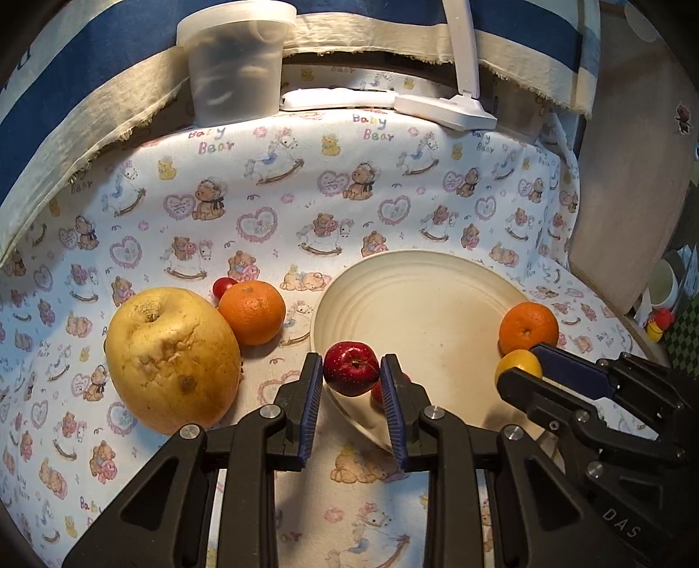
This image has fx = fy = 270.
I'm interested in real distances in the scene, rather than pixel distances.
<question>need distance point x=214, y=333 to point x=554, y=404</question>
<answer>Point x=214, y=333 and point x=554, y=404 are 0.168m apart.</answer>
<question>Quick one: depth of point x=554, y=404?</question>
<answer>In this image, the depth of point x=554, y=404 is roughly 0.083m.</answer>
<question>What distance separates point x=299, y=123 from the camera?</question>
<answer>The camera sees point x=299, y=123 at a depth of 0.176m.</answer>
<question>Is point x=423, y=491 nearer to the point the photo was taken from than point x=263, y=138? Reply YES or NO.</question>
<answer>YES</answer>
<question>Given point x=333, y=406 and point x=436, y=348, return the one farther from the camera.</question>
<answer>Between point x=333, y=406 and point x=436, y=348, the object deeper in the scene is point x=436, y=348.</answer>
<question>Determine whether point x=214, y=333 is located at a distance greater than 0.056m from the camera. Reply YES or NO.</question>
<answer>YES</answer>
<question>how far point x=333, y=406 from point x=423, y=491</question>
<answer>The estimated distance from point x=423, y=491 to point x=333, y=406 is 0.079m.</answer>
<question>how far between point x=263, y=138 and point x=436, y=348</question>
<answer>The distance of point x=263, y=138 from point x=436, y=348 is about 0.205m.</answer>
